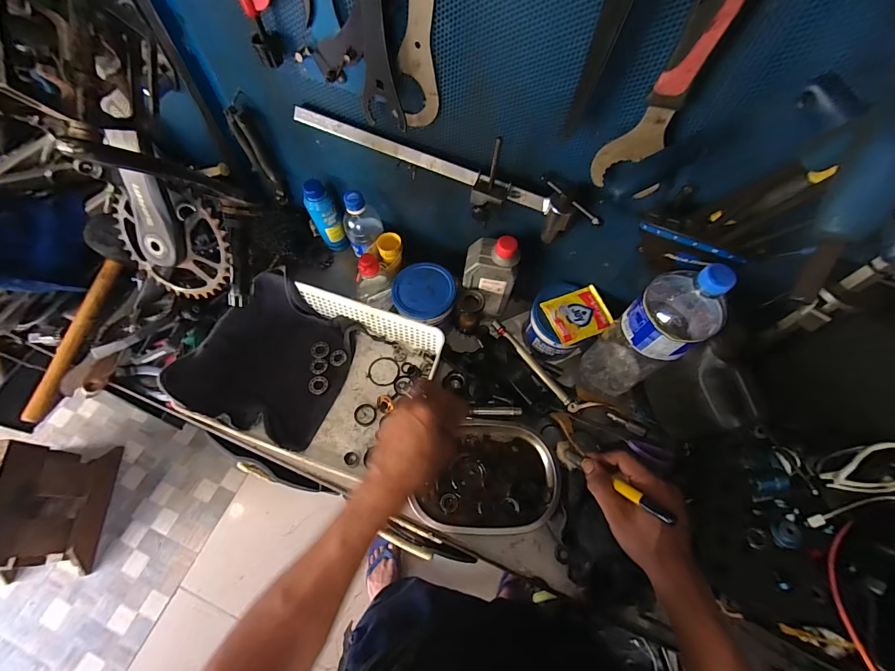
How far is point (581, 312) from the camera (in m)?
0.593
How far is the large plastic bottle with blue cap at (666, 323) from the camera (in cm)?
51.7
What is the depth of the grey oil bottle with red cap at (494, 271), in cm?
61.4
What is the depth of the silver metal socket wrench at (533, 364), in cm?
64.0
